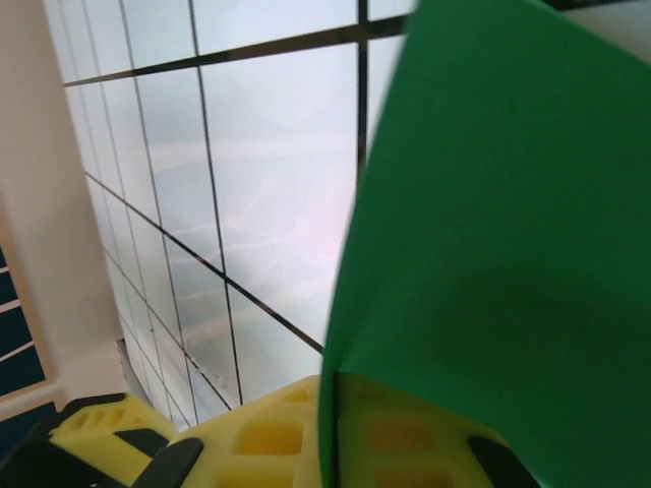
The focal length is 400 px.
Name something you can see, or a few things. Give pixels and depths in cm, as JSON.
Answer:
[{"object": "green paper", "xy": [509, 255], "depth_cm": 7.9}]

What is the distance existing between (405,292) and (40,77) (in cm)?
62.7

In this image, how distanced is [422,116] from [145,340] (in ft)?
1.459

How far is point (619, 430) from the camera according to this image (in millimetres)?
73

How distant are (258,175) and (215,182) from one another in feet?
0.139

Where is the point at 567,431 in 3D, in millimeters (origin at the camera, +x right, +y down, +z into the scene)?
(49, 37, 81)

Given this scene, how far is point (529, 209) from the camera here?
2.91 inches

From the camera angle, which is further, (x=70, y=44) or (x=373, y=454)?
(x=70, y=44)

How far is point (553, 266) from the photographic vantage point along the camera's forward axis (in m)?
0.074

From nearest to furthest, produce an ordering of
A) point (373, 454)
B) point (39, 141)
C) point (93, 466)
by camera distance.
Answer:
point (373, 454), point (93, 466), point (39, 141)

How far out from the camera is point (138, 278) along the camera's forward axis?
0.389 metres

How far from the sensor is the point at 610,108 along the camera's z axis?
6.1cm

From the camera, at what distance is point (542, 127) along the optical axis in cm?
6.8

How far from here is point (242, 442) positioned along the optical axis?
6.8cm

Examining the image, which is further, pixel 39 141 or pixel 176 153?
pixel 39 141

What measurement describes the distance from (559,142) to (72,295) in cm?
71.5

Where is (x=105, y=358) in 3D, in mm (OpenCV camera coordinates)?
(-380, 190, 689)

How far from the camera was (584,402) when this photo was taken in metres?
0.077
